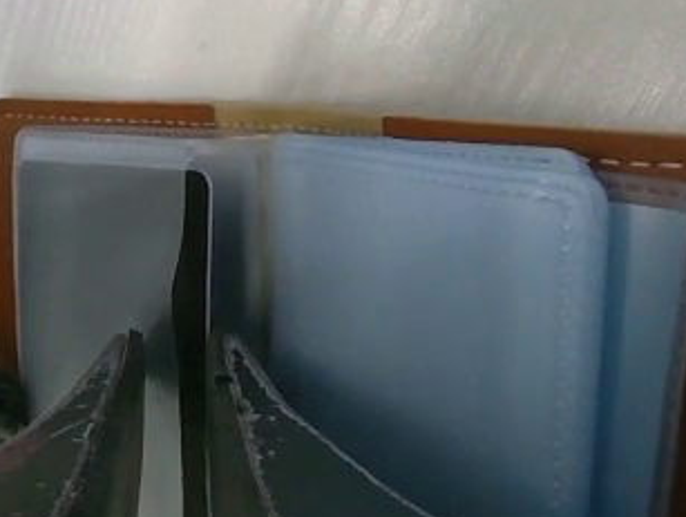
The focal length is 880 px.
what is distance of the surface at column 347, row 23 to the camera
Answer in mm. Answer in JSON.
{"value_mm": 138}

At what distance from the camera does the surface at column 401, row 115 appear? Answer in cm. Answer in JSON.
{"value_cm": 13.5}

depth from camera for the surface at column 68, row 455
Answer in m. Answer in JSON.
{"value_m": 0.089}

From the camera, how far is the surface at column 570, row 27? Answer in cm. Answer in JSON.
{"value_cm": 12.3}

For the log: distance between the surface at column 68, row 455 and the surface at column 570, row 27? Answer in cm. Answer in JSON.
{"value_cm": 8.5}

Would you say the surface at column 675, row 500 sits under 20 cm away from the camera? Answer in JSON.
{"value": true}

